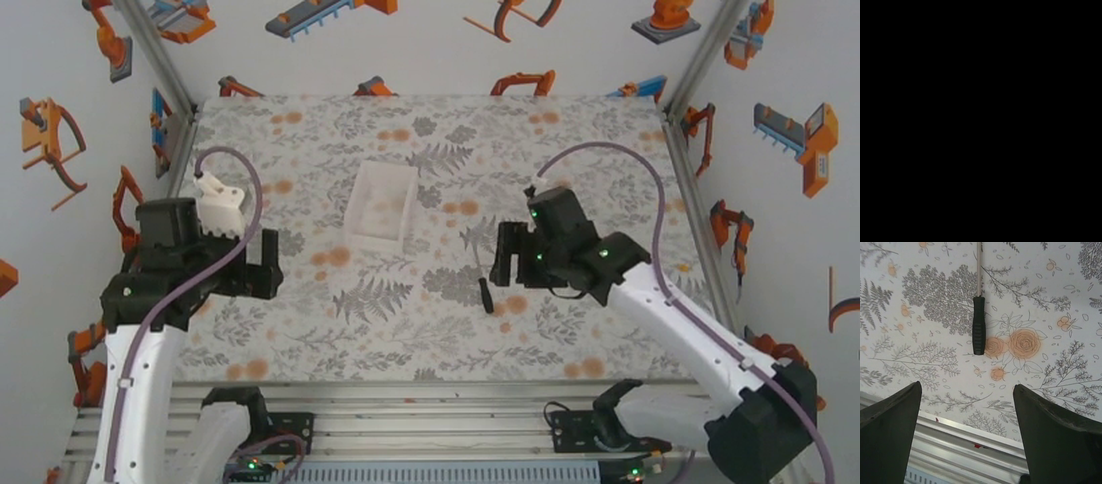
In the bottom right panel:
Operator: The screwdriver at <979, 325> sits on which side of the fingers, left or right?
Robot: My answer: right.
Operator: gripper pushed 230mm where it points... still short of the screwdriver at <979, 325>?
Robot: Nope.
